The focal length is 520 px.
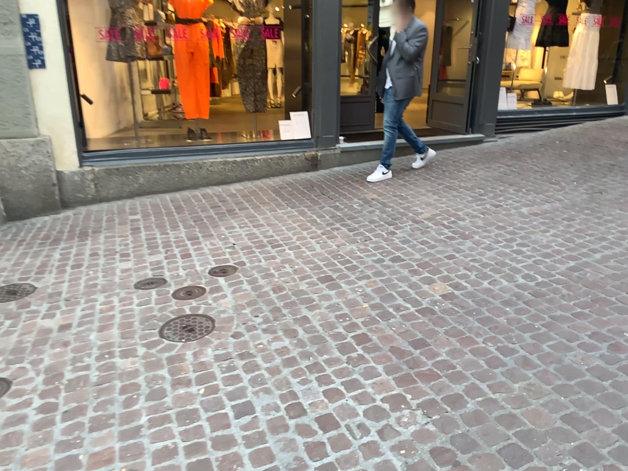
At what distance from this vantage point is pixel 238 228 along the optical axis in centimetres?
425

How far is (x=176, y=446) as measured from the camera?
192 cm

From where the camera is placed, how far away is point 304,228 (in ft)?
13.6

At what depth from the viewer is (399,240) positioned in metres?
3.77

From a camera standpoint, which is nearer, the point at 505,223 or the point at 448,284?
the point at 448,284

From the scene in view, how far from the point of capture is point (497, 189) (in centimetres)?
474

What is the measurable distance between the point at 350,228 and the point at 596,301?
183 cm

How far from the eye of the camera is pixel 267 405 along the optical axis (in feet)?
6.97

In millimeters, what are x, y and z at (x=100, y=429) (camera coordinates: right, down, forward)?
(-816, 758, 2037)

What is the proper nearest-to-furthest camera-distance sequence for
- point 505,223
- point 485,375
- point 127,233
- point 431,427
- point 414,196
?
point 431,427
point 485,375
point 505,223
point 127,233
point 414,196

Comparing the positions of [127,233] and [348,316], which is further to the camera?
[127,233]

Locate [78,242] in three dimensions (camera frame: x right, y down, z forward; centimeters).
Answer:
(-182, 6, 411)

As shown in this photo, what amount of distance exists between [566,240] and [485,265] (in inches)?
27.8

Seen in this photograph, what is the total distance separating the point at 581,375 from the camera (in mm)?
2172

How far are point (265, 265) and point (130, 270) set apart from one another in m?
0.93

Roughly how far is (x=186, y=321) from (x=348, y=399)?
111 cm

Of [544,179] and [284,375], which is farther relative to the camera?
[544,179]

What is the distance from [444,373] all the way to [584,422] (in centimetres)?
55

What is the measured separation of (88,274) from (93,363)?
118 cm

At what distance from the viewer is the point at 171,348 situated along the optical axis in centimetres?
258

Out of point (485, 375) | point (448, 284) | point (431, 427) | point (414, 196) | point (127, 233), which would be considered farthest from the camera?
point (414, 196)

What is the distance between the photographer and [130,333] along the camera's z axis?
9.00 feet

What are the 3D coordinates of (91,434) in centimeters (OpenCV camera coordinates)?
(-84, 77, 201)
